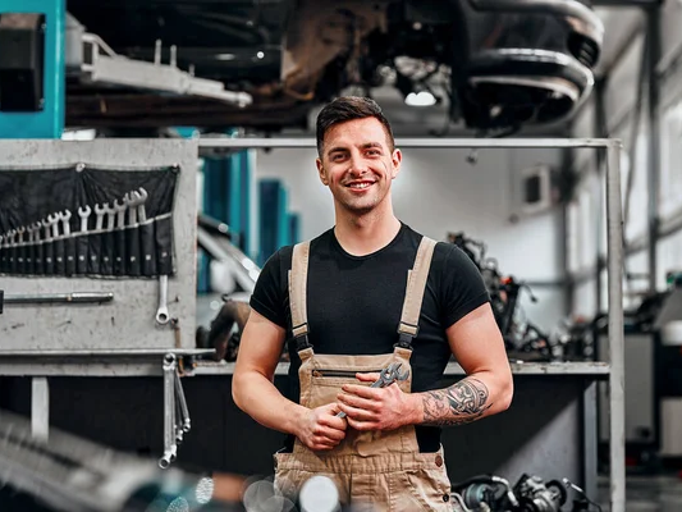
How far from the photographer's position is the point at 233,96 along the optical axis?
5667 mm

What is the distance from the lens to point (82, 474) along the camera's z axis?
1.33m

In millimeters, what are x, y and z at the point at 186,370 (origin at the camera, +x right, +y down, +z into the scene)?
(-505, 374, 3800)

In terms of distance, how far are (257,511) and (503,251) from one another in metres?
19.1

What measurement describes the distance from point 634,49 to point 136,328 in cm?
1240

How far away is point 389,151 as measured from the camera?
7.93 feet

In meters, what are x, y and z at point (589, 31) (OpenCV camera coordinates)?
(1.17, -1.06, 5.45)

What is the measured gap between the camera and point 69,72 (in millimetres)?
4678

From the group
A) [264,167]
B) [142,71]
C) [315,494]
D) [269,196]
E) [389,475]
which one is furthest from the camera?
[264,167]

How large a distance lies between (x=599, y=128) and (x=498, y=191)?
3.08 m

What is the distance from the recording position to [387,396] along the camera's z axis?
226 cm

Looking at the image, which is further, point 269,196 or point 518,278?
point 518,278

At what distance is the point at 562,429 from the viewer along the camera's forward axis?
4.18 metres

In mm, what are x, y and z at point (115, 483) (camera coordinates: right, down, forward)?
(-252, 255, 1305)

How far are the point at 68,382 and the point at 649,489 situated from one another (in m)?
4.21

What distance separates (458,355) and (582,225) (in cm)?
1712

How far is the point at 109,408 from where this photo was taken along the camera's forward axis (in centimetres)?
416

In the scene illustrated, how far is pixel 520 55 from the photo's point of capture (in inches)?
206

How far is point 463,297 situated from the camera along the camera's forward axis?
239 cm

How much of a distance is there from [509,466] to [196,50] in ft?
8.73

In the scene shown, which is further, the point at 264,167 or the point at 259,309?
the point at 264,167

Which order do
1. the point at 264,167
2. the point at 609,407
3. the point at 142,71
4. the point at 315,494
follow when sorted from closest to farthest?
the point at 315,494, the point at 609,407, the point at 142,71, the point at 264,167
